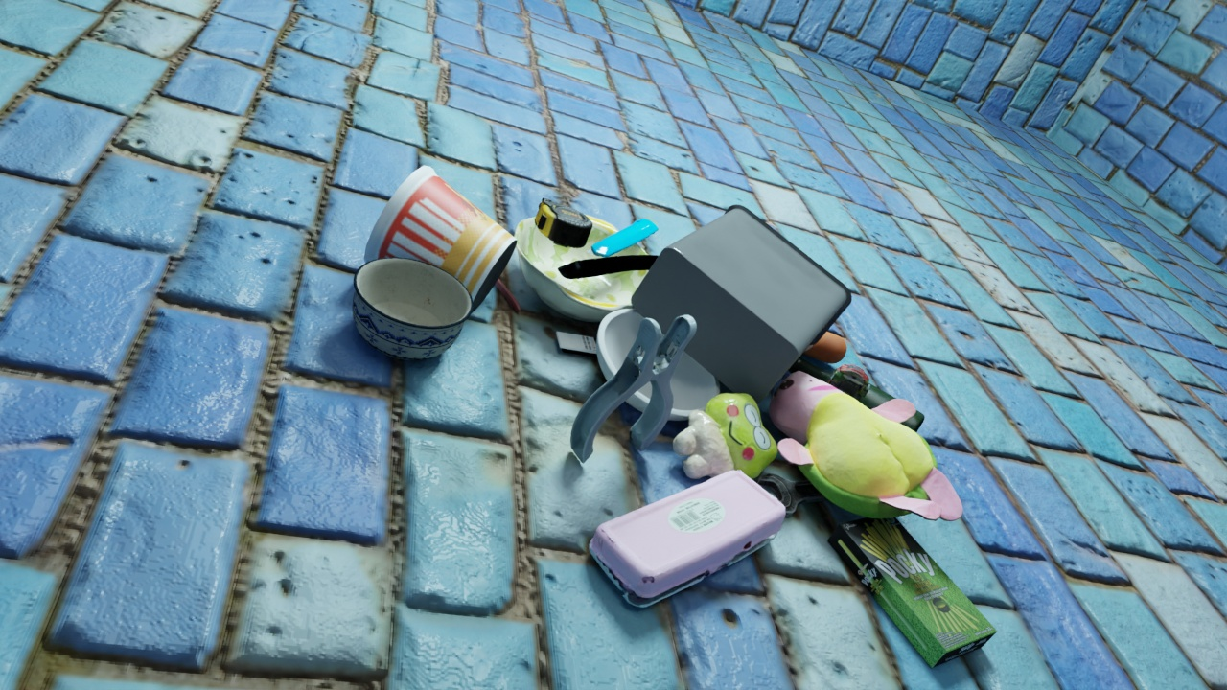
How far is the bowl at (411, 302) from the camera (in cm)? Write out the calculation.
Opposite edges: (352, 308), (470, 308)
Real span parallel to the image plane ~ 11.6 cm
Span in pixels = 470 - 352 = 118 px
Focal length ~ 880 px
Distance from the camera = focal length * real span / span in pixels = 880 * 11.6 / 118 = 86.5 cm
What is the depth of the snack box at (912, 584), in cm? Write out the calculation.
Opposite edges: (835, 518), (955, 658)
Real span parallel to the image plane ~ 17.5 cm
Span in pixels = sqrt((955 - 835)**2 + (658 - 518)**2) = 184 px
Distance from the camera = focal length * real span / span in pixels = 880 * 17.5 / 184 = 83.7 cm
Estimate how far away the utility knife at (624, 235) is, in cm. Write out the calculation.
Opposite edges: (594, 254), (653, 222)
Real span parallel to the image plane ~ 8.3 cm
Span in pixels = sqrt((653 - 594)**2 + (254 - 222)**2) = 67 px
Distance from the camera = focal length * real span / span in pixels = 880 * 8.3 / 67 = 109.0 cm
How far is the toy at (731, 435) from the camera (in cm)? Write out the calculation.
Opposite edges: (672, 443), (777, 443)
Real span parallel to the image plane ~ 10.6 cm
Span in pixels = 777 - 672 = 105 px
Distance from the camera = focal length * real span / span in pixels = 880 * 10.6 / 105 = 88.8 cm
